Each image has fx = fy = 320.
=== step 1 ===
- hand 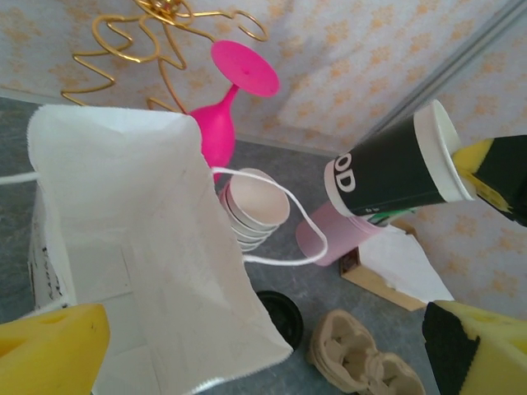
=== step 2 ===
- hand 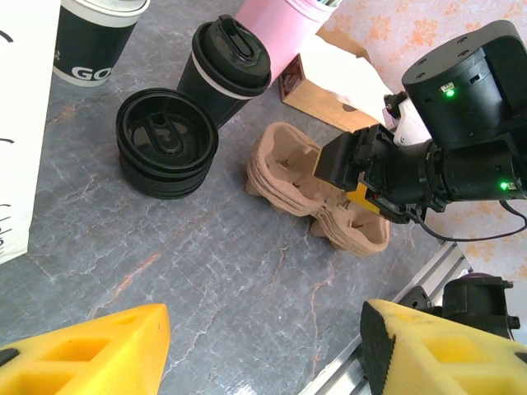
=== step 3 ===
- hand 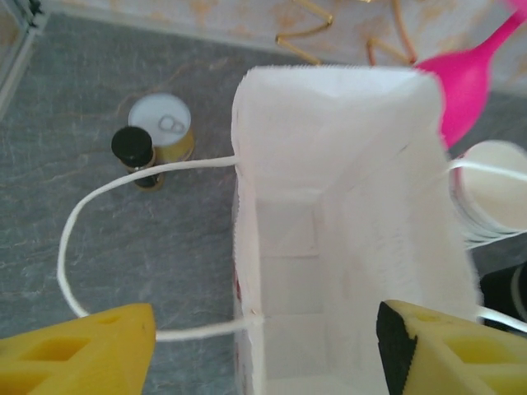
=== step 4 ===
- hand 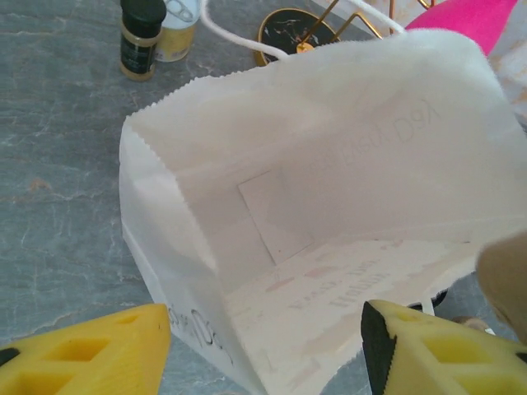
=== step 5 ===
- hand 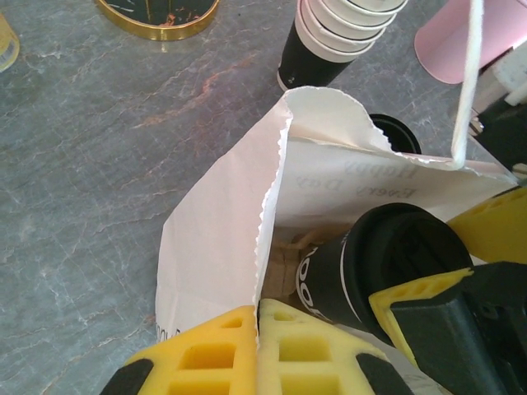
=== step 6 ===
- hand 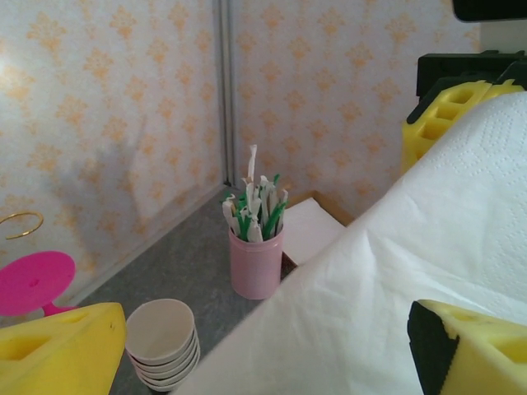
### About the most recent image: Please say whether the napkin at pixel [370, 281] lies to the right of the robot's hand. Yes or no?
Yes.

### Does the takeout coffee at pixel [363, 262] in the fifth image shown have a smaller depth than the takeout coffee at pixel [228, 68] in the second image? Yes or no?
Yes.

